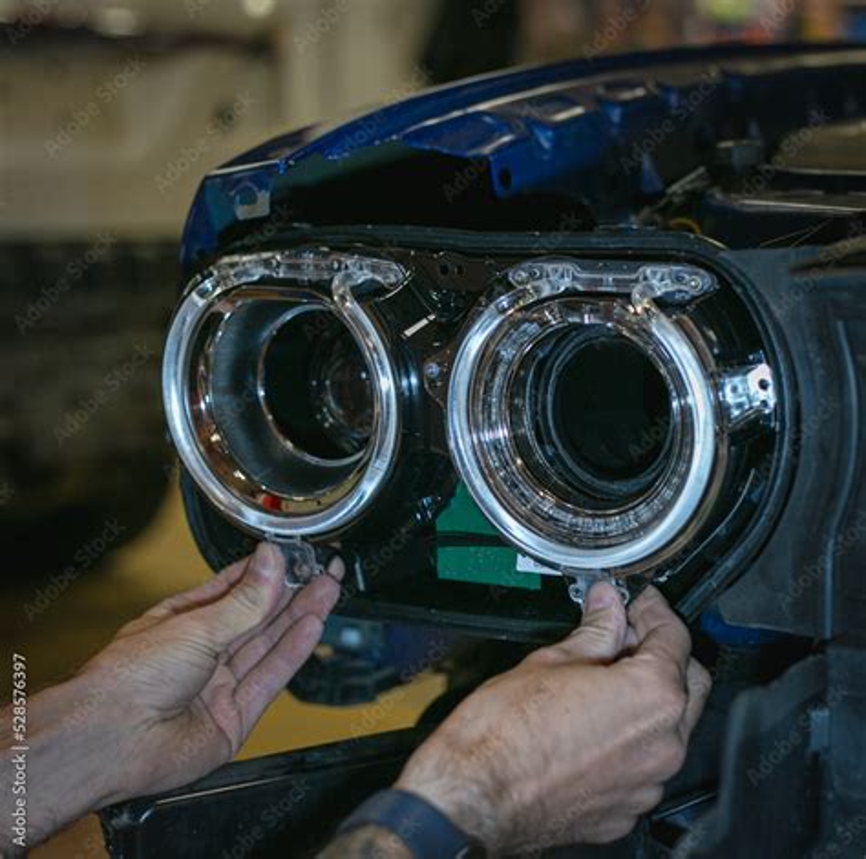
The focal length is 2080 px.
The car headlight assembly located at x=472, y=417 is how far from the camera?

The depth is 45.0 in.

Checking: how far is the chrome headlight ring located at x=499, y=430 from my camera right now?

About 45.1 in.

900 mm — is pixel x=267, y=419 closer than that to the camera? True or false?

false

